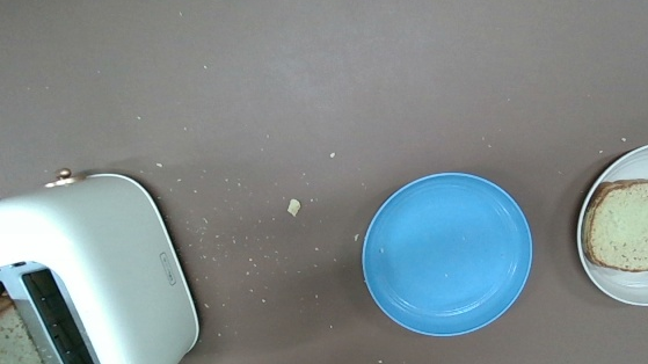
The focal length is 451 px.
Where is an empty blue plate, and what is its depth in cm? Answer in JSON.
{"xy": [448, 253], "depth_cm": 53.9}
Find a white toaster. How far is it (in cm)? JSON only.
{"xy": [104, 260], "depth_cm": 39.1}
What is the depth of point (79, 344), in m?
0.402
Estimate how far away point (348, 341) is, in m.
0.568
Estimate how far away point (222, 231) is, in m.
0.528
